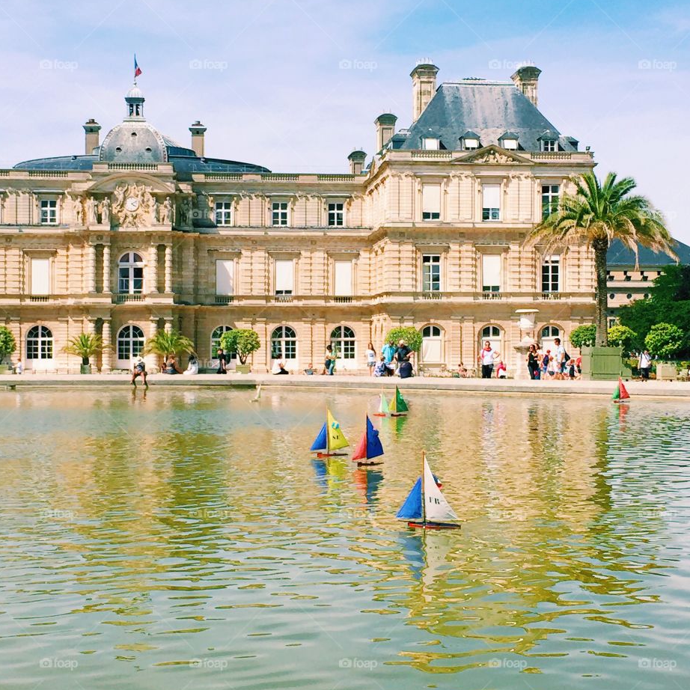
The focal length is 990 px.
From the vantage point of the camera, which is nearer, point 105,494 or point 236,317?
point 105,494

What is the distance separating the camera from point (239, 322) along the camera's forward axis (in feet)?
206

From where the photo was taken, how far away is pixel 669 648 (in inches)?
327

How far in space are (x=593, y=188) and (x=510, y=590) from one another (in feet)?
124

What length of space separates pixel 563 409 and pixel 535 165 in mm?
30943

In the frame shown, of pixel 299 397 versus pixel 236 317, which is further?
pixel 236 317

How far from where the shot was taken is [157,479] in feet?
54.2

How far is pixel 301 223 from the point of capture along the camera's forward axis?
6344cm

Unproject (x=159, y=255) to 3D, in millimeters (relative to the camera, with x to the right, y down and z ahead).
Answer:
(-11286, -5427, 60075)

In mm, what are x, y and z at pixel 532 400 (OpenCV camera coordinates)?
(6582, 1931, 34750)

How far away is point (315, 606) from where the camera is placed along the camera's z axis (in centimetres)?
931

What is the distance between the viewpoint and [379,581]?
33.2ft

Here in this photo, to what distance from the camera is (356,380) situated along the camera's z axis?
42400mm

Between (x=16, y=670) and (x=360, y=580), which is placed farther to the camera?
(x=360, y=580)

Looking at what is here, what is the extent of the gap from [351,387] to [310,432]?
1837cm

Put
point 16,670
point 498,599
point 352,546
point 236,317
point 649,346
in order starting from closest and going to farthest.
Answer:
1. point 16,670
2. point 498,599
3. point 352,546
4. point 649,346
5. point 236,317

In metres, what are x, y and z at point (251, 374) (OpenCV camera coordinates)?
(-5.22, 1.66, 55.42)

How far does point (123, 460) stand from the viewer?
61.5 ft

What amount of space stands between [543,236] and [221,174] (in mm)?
22038

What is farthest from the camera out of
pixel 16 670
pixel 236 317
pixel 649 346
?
pixel 236 317

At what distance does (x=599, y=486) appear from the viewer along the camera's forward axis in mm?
15666

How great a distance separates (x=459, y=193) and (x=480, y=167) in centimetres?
195

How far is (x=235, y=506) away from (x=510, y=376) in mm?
41767
